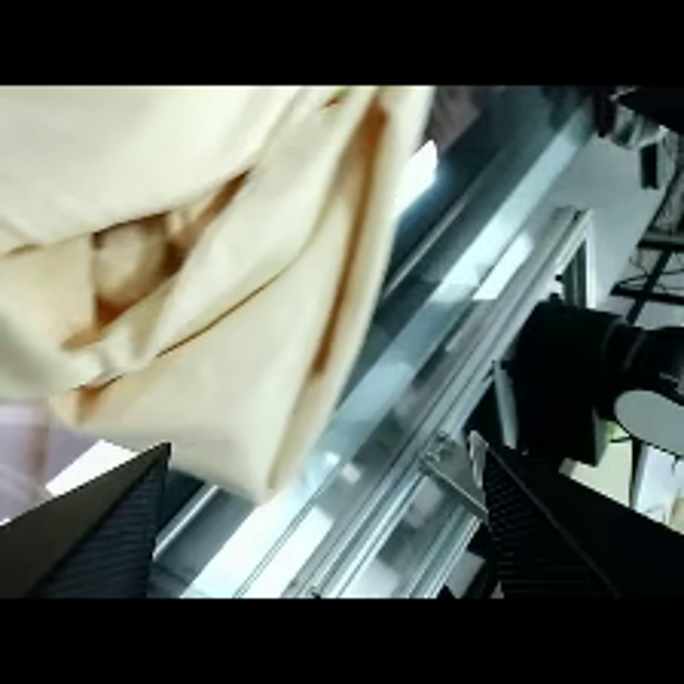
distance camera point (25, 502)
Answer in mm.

306 millimeters.

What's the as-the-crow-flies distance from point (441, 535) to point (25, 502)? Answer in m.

0.402 meters.

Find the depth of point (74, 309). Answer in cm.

30.4 centimeters.

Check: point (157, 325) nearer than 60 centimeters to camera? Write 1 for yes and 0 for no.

1

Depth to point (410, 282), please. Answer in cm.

53.5 centimeters.

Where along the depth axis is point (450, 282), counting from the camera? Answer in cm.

55.8 centimeters.

